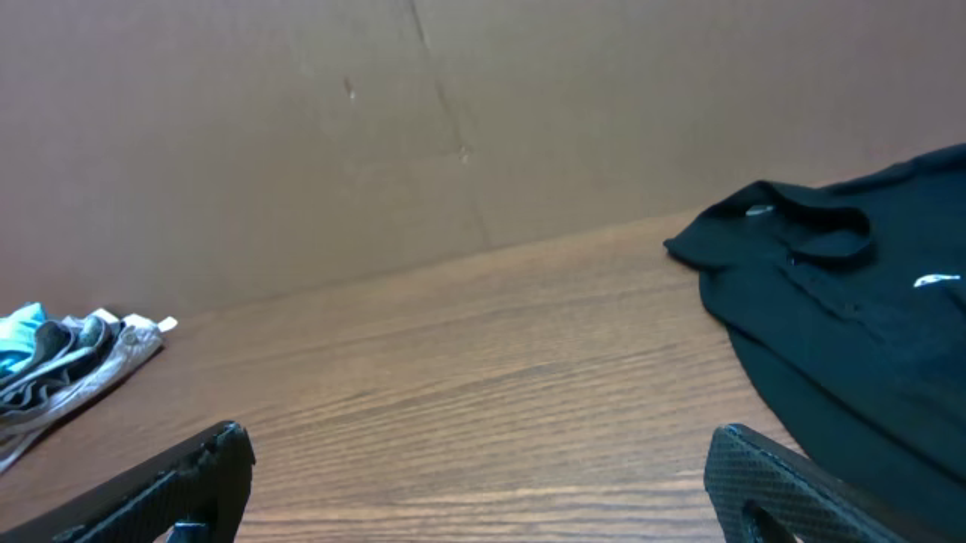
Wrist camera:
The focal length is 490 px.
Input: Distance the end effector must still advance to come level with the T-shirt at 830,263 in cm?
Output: 27.7cm from the fingertips.
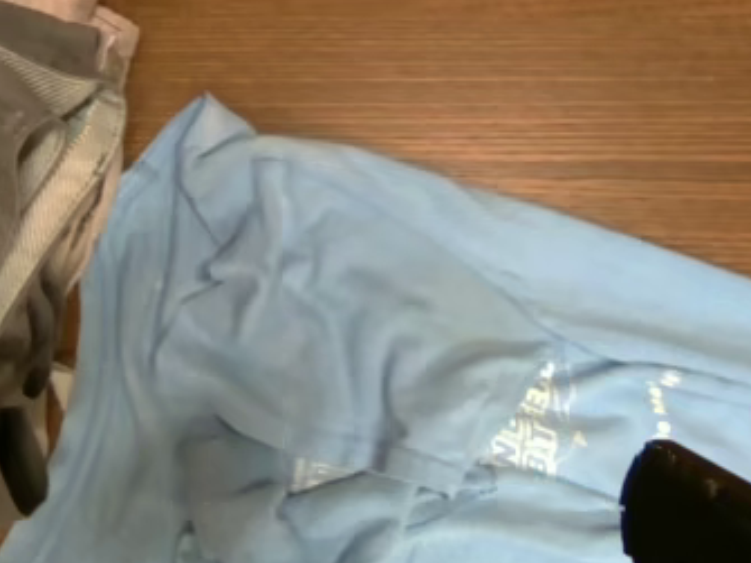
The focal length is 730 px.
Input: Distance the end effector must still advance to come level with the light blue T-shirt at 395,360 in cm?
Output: 23.2cm from the fingertips.
